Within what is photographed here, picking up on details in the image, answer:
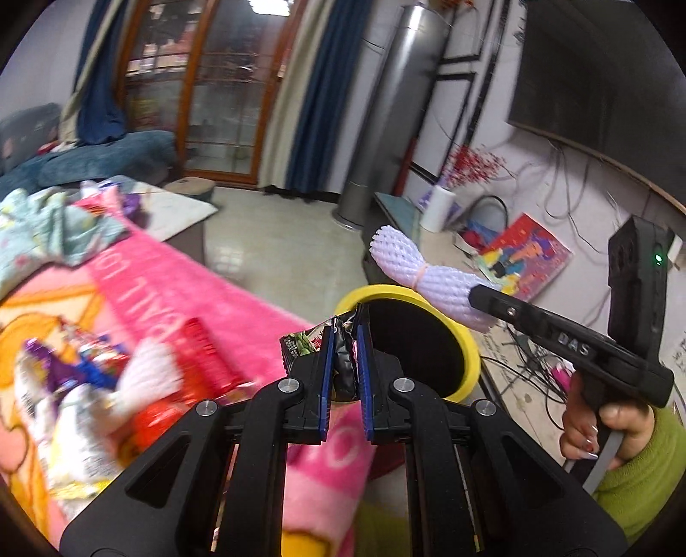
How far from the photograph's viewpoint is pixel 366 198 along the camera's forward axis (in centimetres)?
184.0

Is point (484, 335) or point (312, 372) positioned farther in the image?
point (484, 335)

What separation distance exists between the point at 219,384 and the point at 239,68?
8.066 ft

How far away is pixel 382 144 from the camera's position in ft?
5.36

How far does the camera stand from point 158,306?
0.891 feet

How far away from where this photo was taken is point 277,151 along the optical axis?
184.6 cm

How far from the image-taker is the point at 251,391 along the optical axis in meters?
0.23

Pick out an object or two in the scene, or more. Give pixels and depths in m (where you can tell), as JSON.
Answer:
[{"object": "netting", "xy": [412, 266], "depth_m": 0.236}, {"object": "crumpled dark snack wrapper", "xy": [343, 356], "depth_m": 0.107}, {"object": "purple wrapper", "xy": [52, 373]}, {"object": "red packet", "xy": [206, 351], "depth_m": 0.220}, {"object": "light blue patterned cloth", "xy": [47, 227]}, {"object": "green sleeve", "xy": [647, 475]}]

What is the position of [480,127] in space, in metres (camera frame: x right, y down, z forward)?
(0.725, -0.762, 1.094)

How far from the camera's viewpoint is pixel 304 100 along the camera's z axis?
1.59 meters

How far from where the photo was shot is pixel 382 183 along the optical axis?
6.049 feet

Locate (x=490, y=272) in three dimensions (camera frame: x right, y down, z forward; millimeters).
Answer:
(543, -3, 865)

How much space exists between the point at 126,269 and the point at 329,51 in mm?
1921

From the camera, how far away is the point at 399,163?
179.4 cm

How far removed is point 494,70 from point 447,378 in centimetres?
149.7

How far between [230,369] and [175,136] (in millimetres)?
2459

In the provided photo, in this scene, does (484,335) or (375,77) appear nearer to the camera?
(484,335)

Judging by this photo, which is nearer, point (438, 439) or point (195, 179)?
point (438, 439)
